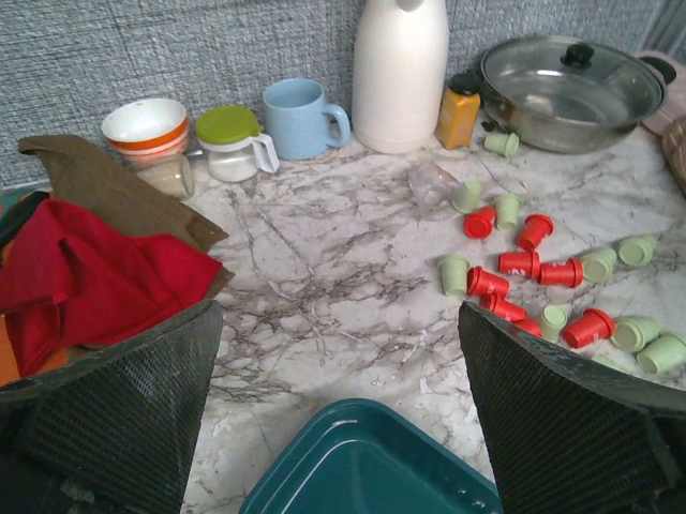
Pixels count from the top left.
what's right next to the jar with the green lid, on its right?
a light blue mug is just to the right of the green-lidded jar.
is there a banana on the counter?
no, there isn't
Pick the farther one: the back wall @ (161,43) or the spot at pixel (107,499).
The back wall @ (161,43)
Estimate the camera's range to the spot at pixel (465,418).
Approximately 40.2 cm
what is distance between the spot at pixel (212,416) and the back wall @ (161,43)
Approximately 48.9 cm
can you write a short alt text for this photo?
a gripper reaches over a marbled countertop scattered with small cups, with kitchenware and cloths toward the back and side.
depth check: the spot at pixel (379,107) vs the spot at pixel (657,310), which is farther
The spot at pixel (379,107)
